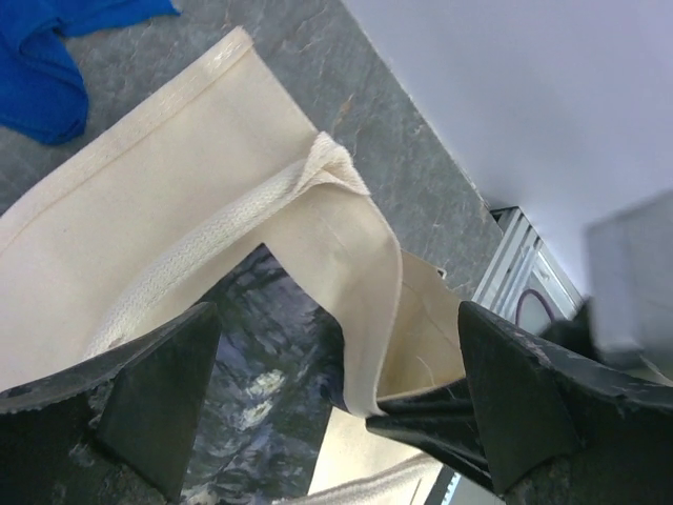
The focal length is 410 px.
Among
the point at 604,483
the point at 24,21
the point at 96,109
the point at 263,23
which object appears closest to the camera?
the point at 604,483

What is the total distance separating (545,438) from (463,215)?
0.572m

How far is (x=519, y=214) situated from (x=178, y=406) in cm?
70.2

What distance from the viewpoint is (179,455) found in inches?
4.35

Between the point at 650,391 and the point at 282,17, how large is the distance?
0.524 meters

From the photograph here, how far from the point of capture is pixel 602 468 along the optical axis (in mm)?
66

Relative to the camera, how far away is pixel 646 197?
1.875ft

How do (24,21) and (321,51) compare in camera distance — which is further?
(321,51)

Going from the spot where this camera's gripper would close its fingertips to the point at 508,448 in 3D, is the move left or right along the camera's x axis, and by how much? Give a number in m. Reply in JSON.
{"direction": "right", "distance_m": 0.044}

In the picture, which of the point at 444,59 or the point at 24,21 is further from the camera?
the point at 444,59

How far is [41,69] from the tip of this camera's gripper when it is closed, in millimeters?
344

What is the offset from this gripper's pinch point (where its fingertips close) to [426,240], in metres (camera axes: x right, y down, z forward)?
(0.120, -0.035, 0.429)

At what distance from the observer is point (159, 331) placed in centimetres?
11.0

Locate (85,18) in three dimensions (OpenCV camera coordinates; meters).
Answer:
(-0.226, -0.205, 0.356)

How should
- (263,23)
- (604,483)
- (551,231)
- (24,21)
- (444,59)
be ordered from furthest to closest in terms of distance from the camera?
(551,231)
(444,59)
(263,23)
(24,21)
(604,483)

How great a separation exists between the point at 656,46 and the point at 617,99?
6.8cm

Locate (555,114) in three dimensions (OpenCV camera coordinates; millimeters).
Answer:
(286, -185, 546)

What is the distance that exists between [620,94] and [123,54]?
0.549m

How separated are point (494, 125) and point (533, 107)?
6.1 cm

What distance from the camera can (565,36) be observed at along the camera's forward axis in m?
0.472

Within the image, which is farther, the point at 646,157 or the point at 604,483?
the point at 646,157

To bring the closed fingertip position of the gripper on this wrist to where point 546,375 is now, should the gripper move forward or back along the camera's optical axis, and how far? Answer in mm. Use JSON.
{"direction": "back", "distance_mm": 67}

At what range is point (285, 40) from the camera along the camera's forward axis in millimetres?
480

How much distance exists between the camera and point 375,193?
1.753ft

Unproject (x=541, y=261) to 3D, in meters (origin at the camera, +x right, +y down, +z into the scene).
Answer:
(0.355, 0.017, 0.731)

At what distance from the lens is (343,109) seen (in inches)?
20.38

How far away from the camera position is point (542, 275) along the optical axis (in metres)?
0.729
